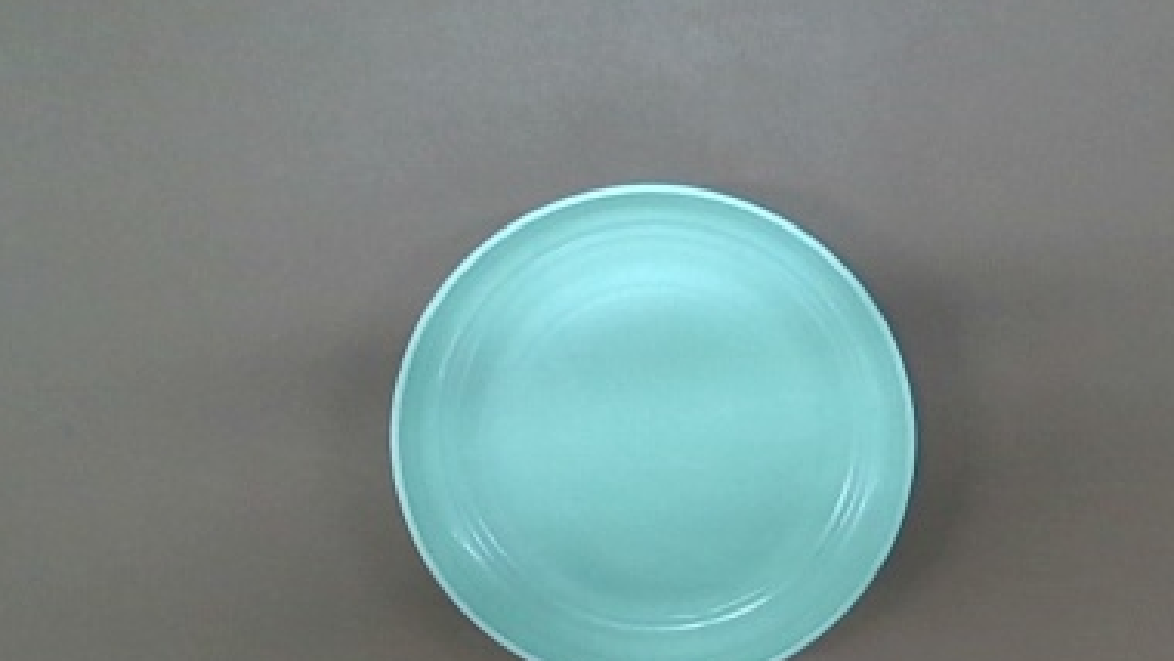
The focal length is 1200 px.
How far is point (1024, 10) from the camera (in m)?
0.438
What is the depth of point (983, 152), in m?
0.451
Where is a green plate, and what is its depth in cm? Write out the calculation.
Pixel: (653, 433)
Endpoints: (393, 438), (912, 438)
Apparent span = 912 − 393 = 519 px
Actual span ≈ 19.6 cm
Depth = focal length × actual span ÷ apparent span = 1200 × 19.6 ÷ 519 = 45.3 cm
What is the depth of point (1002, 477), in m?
0.484
